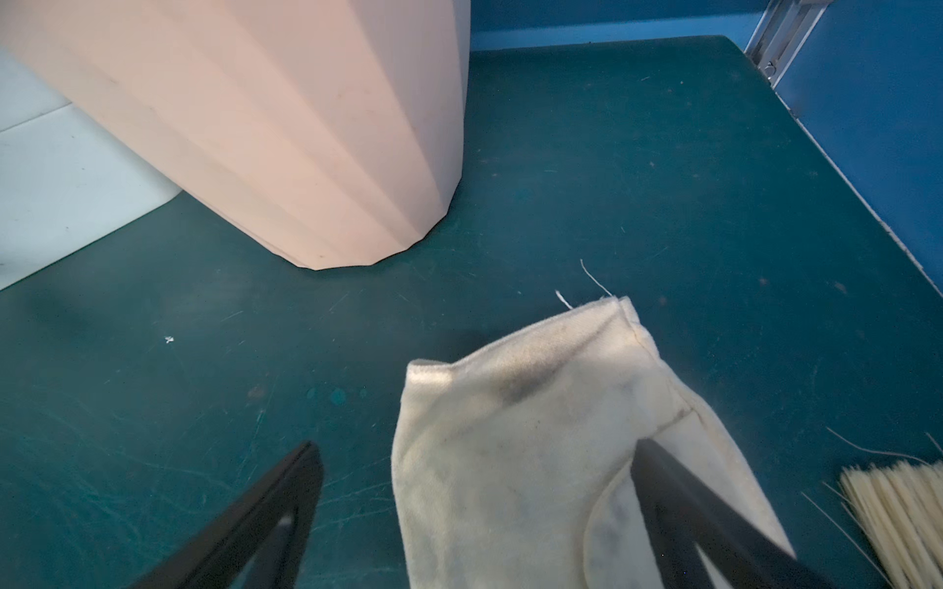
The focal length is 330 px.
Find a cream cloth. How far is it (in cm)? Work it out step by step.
Location: (536, 433)
Edges: (397, 509), (719, 419)
Span in pixels = √((719 - 397)² + (509 - 419)²) = 334 px
Real span ≈ 14.8 cm
Distance = focal length × real span / span in pixels = 330 × 14.8 / 334 = 14.6 cm
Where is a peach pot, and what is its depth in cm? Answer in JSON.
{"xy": [306, 128], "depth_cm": 12.9}
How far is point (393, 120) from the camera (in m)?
0.142
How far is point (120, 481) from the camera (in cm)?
15.9
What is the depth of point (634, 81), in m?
0.311
